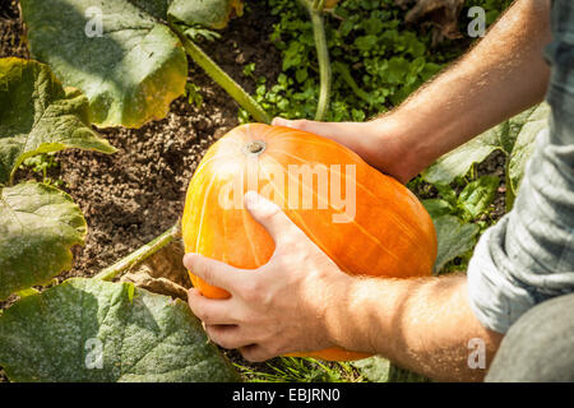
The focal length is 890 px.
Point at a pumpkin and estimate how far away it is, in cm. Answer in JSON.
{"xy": [310, 203], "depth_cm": 82.2}
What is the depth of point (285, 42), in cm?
123.4
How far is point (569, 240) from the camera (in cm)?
59.2
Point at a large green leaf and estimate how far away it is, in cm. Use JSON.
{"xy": [491, 142], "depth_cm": 99.7}
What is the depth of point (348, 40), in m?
1.24
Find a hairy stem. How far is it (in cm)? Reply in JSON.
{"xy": [222, 78], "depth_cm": 108.4}
